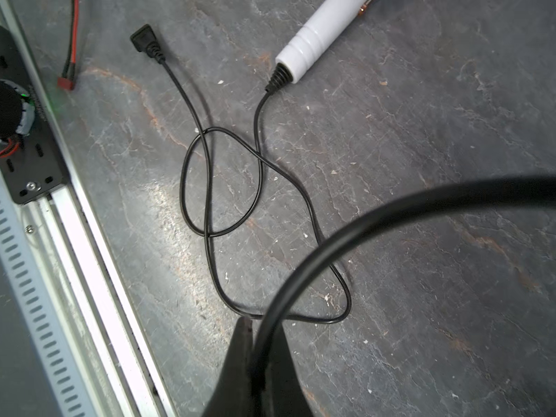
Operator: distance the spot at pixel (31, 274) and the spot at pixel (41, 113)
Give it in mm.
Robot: Around 183 mm, point to point.
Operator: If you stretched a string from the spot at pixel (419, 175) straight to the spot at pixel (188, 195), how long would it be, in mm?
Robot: My estimate is 269 mm.
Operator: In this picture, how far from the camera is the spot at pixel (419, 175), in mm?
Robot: Close to 287 mm.
